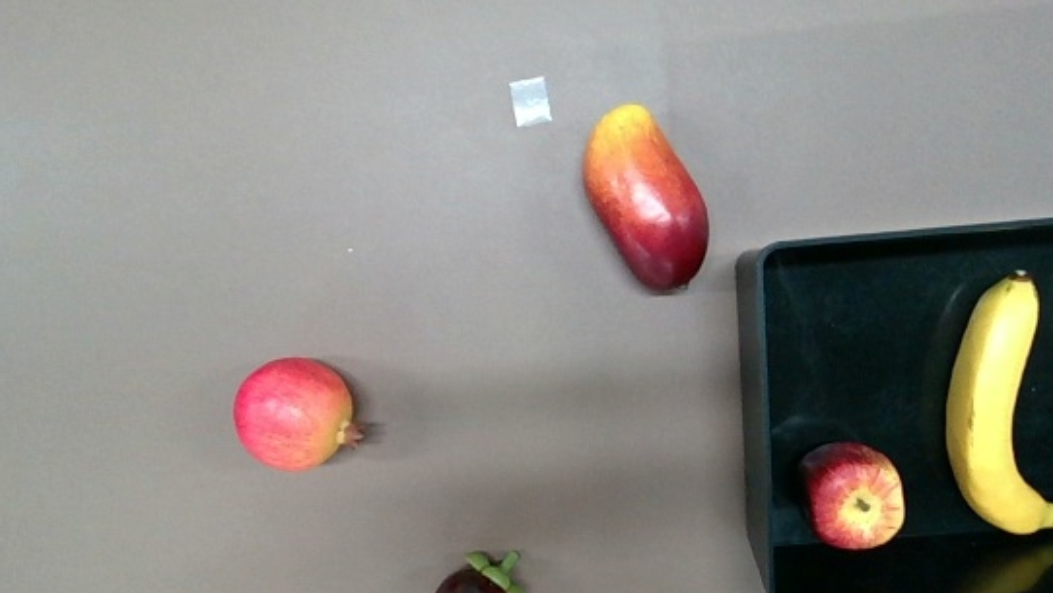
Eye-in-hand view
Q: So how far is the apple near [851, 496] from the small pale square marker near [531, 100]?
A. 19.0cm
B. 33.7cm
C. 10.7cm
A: B.
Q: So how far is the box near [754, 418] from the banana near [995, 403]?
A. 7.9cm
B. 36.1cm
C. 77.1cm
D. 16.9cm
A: D.
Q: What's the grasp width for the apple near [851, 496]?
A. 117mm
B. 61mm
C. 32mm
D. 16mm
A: B.
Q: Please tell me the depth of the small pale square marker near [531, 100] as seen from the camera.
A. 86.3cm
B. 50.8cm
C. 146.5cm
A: B.
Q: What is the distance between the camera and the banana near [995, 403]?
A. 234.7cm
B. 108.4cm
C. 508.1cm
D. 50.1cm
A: D.
